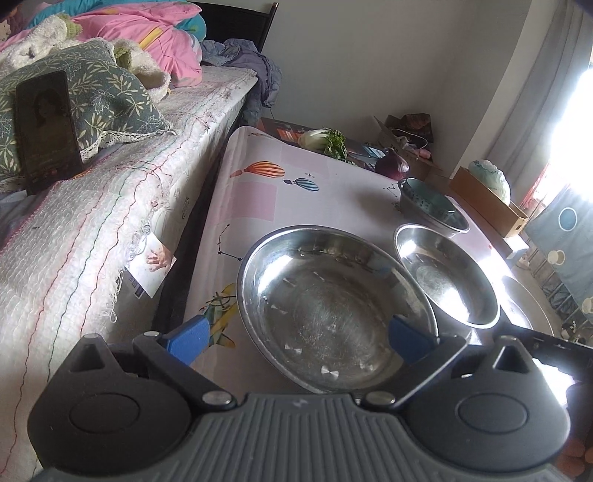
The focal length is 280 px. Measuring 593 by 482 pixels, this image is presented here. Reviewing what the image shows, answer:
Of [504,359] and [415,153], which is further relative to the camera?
[415,153]

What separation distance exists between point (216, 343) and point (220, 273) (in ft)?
0.27

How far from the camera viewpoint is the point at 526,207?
2.14m

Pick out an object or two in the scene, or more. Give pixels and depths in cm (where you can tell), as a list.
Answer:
- red onion [393, 165]: 74.2 cm
- phone [46, 130]
- leafy vegetable [326, 141]: 68.5 cm
- wooden box [486, 200]: 103.2 cm
- green pillow [93, 93]: 23.8 cm
- teal bowl [426, 198]

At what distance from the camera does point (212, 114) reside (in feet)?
1.72

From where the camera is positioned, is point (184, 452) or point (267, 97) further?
point (267, 97)

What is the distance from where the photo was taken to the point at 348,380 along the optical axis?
217mm

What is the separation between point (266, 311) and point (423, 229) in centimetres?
29.4

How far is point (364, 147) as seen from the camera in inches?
39.56

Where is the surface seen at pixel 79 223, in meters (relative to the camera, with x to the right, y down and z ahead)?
(-0.159, -0.021, 0.152)

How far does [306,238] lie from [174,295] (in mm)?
309

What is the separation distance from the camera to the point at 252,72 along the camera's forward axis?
47.28 inches

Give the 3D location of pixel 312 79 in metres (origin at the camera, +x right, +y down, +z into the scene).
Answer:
(0.093, -1.218, 1.677)

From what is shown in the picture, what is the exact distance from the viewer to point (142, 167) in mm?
236

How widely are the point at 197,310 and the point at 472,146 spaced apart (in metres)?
1.85

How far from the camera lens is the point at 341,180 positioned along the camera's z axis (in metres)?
0.53

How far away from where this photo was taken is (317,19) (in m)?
1.37

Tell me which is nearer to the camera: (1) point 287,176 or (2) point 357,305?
(2) point 357,305
